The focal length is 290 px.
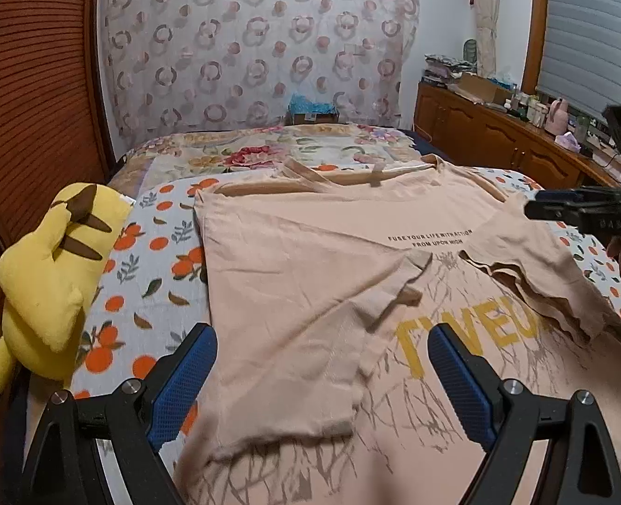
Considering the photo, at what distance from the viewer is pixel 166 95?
158.1 cm

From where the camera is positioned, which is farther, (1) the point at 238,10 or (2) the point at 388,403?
(1) the point at 238,10

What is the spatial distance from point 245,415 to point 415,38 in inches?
93.03

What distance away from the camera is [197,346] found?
95 mm

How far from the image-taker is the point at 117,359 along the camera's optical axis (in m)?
0.159

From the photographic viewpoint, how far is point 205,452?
0.119m

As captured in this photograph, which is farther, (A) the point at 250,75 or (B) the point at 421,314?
(A) the point at 250,75

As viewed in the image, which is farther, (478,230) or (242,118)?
(242,118)

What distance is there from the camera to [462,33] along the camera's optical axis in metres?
1.555

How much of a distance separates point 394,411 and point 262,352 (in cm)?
8.9

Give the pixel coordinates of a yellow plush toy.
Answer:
(44, 293)

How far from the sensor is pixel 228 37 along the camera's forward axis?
1.429m

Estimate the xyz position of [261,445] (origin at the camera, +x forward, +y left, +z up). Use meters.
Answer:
(0.128, 0.027, -0.103)

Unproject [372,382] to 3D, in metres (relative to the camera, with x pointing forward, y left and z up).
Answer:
(0.159, -0.037, -0.079)

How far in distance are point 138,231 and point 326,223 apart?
199 mm

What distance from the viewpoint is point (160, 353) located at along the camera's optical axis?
0.169 metres

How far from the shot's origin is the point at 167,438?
0.064 metres

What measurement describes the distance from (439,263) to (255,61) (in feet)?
6.271
